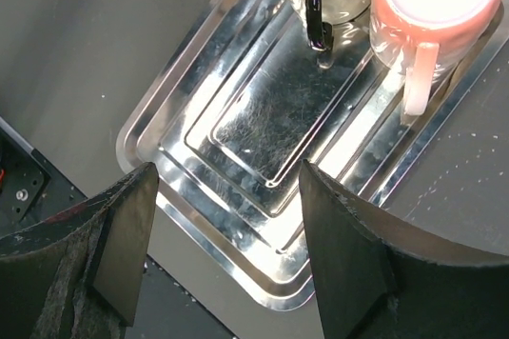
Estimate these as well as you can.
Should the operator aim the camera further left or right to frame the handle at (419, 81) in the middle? Right
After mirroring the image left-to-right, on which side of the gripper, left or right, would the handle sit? Left
